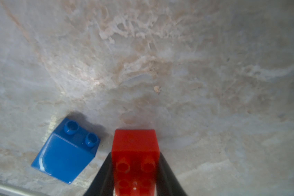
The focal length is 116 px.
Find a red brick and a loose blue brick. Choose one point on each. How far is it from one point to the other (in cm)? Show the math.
Red brick: at (134, 146), depth: about 7.8 cm
Loose blue brick: at (65, 150), depth: about 7.9 cm
Gap across the image: about 4.7 cm
Depth gap = 7.9 - 7.8 = 0.1 cm
Distance = sqrt(gap across the image^2 + depth gap^2) = sqrt(4.7^2 + 0.1^2) = 4.7 cm
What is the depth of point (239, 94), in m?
0.08
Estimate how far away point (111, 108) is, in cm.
8.5
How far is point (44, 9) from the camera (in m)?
0.06
